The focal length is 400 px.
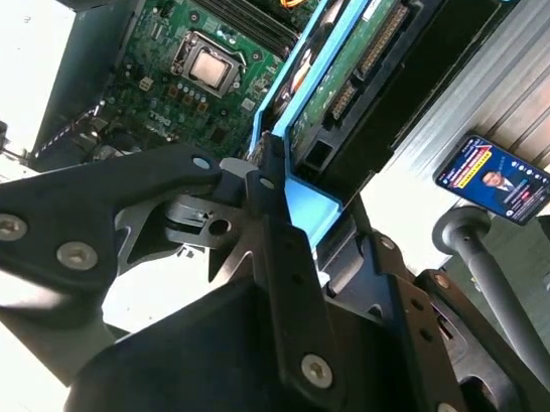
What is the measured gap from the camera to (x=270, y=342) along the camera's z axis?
0.069 metres

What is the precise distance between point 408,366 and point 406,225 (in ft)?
1.678

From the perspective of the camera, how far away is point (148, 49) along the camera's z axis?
431 mm

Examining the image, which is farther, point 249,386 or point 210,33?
point 210,33

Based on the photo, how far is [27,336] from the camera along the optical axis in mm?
63

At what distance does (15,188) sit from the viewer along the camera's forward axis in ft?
0.243

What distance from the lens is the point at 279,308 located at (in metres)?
0.073

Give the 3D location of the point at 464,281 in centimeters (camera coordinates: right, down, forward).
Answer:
(86.0, 34.2, 179.4)

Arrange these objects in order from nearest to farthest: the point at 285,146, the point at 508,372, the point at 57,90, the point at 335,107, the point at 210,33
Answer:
the point at 508,372
the point at 335,107
the point at 285,146
the point at 57,90
the point at 210,33

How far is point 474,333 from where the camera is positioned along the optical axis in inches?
4.00

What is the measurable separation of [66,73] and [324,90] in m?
0.276

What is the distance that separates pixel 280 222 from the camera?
3.82 inches

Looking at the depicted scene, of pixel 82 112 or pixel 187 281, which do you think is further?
pixel 187 281

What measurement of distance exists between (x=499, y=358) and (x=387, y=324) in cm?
3.1

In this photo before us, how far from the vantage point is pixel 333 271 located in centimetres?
12.9

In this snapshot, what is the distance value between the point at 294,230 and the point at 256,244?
0.011m

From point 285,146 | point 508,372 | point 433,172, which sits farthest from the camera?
point 433,172

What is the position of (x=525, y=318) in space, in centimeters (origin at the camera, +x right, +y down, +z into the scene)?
(30.6, 13.8, 48.2)

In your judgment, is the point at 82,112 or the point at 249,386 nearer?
the point at 249,386

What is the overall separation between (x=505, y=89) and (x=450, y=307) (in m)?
0.446

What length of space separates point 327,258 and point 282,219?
0.038 metres

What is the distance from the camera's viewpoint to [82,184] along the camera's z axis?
0.271 ft

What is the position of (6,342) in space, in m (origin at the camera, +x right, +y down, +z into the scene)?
(-0.043, 0.022, 0.063)
